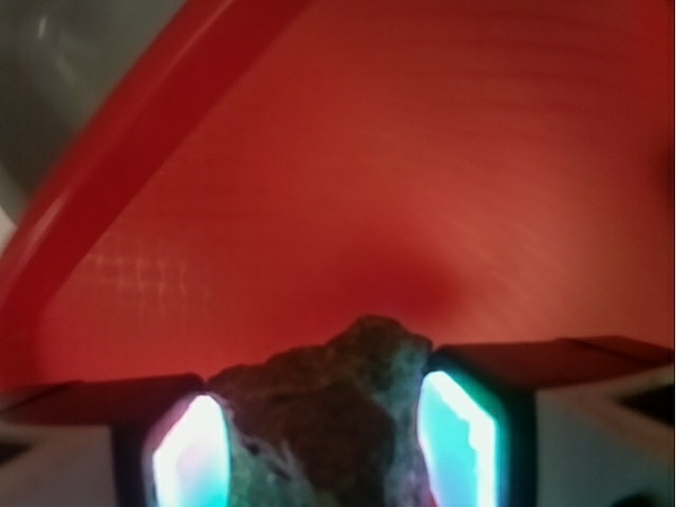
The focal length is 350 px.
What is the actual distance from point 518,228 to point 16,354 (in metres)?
0.180

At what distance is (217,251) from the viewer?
109mm

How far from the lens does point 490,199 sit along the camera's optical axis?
9.3 centimetres

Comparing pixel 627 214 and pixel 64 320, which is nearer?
pixel 627 214

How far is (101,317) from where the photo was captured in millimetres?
120

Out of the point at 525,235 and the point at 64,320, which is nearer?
the point at 525,235

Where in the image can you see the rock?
(329, 418)

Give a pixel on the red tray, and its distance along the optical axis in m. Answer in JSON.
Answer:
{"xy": [349, 190], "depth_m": 0.099}

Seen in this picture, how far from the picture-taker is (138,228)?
112 mm

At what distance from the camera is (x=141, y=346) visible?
0.119 m

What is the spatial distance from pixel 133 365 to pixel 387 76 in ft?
0.408

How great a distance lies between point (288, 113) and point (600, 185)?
0.087 meters

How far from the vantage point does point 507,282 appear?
94 millimetres

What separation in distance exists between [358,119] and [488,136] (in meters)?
0.035

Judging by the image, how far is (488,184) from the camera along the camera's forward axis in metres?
0.092

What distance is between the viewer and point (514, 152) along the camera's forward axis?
0.090m

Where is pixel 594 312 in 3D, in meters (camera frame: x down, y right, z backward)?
(0.015, 0.076, -0.092)

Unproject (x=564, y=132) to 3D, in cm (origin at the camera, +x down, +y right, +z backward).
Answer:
(-3.3, 6.4, -8.7)
